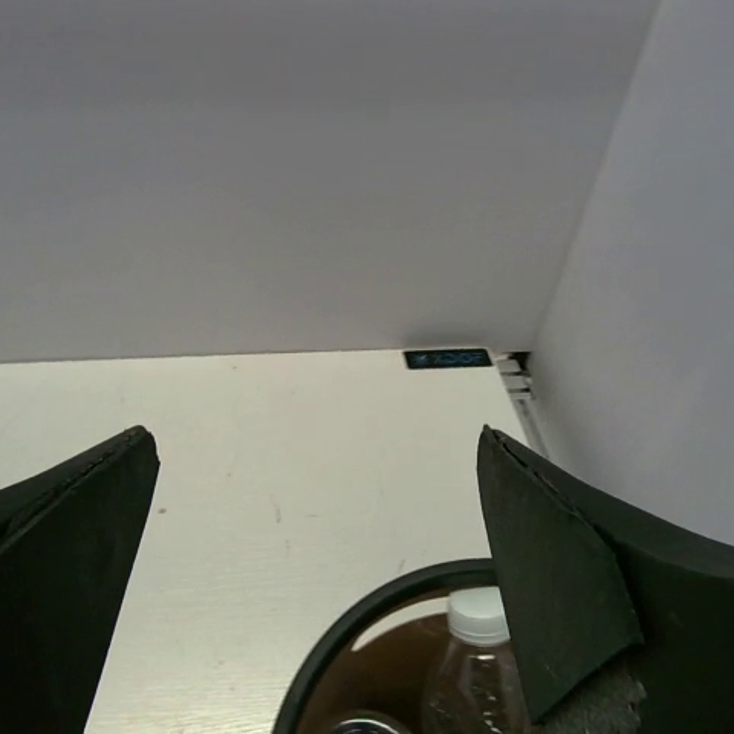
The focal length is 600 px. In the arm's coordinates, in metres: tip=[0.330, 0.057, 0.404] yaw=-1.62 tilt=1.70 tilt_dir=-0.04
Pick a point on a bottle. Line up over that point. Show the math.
Bottle: at (471, 696)
Where the gripper would land: (317, 670)
Gap right in the picture ~ 0.072 m
Gap up in the picture ~ 0.005 m, ignoring height (the point only appears below the landing spot because of the viewpoint)
Picture right, in the arm's axes = (cos(yaw), sin(yaw)) = (cos(-1.62), sin(-1.62)) = (-0.049, -0.999)
Picture up, in the arm's axes = (-sin(yaw), cos(yaw)) = (0.999, -0.049)
Move = gap right * picture right + gap up * picture up = 0.072 * (-0.049, -0.999) + 0.005 * (0.999, -0.049) = (0.001, -0.072) m
New position = tip + move = (0.330, 0.057) + (0.001, -0.072) = (0.331, -0.015) m
Distance to move = sqrt(0.001**2 + (-0.072)**2) = 0.072 m
Already lined up (within 0.02 m)? 0.072 >= 0.02, so no
